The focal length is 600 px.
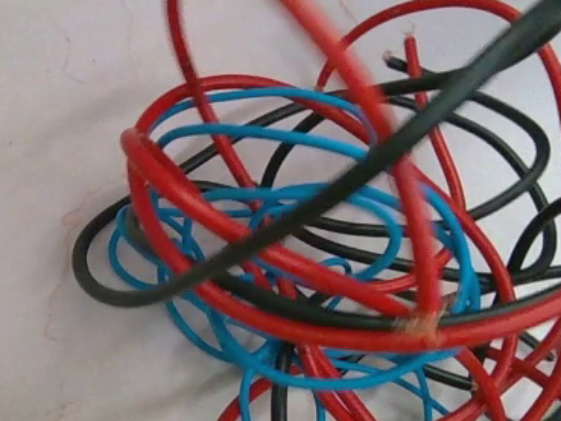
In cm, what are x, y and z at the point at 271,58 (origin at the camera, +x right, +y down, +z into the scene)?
(-0.3, -4.8, 19.6)

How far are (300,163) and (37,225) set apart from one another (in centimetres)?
8.0

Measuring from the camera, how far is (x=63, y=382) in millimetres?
119

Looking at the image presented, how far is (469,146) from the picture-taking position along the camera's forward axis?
0.225 metres

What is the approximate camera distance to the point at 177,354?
134 millimetres

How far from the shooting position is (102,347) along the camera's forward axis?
126 millimetres

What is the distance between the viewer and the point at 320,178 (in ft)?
0.596

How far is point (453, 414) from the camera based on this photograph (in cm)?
13.7

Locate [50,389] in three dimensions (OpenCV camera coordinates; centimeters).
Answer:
(-4.7, 3.7, 11.7)

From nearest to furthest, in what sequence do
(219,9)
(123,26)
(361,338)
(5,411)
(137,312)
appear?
(361,338) → (5,411) → (137,312) → (123,26) → (219,9)

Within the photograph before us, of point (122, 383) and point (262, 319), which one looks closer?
point (262, 319)

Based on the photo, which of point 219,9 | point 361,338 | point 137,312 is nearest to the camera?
point 361,338

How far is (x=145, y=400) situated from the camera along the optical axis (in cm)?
12.6

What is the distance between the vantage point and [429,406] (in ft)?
0.518

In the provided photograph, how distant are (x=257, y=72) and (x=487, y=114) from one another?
99mm

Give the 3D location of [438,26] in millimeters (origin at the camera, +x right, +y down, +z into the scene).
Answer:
(62, -73, 252)

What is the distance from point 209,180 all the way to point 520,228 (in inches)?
4.62

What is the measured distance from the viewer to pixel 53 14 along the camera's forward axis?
0.161m

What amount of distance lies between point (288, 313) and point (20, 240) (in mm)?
75

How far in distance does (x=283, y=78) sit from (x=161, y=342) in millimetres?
98

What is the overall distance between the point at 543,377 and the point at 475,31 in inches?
6.37

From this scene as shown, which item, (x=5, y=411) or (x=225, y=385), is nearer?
(x=5, y=411)

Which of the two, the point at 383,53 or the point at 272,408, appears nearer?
the point at 272,408
